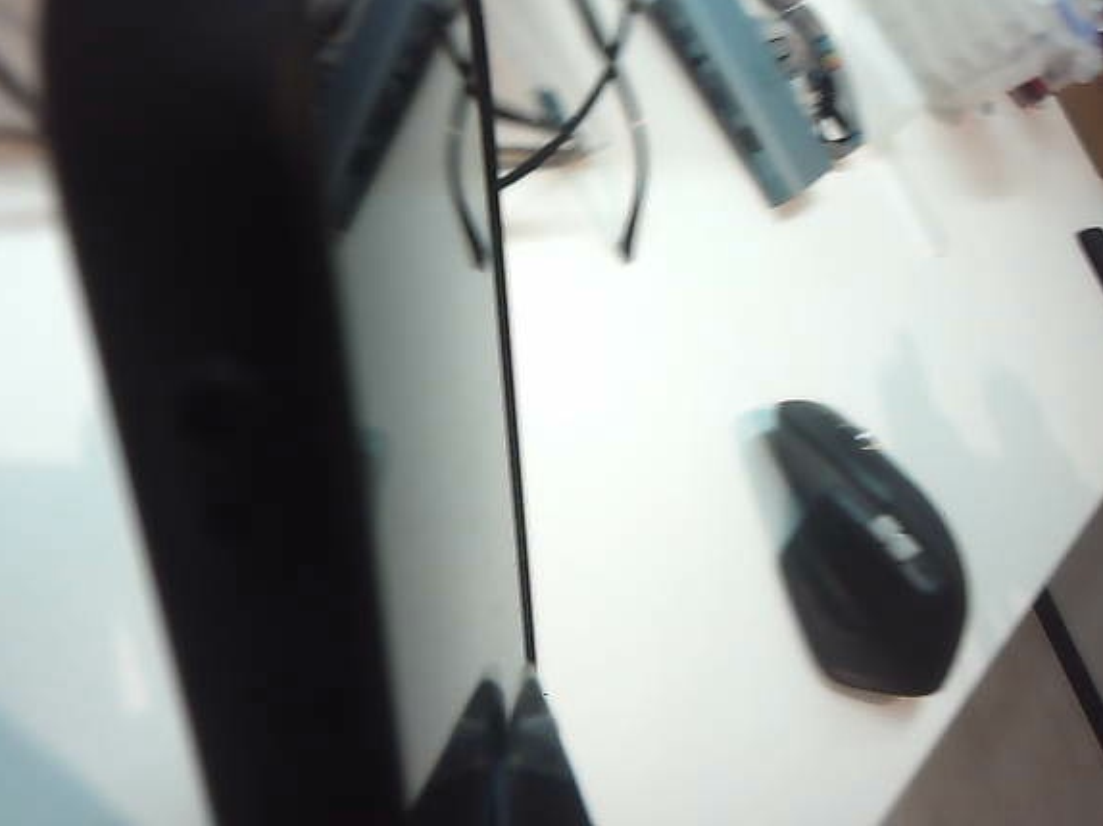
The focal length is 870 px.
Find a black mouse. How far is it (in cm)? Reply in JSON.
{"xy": [865, 559], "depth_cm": 31.8}
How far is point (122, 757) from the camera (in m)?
0.163
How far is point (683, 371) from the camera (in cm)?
34.1
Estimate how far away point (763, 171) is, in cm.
44.4
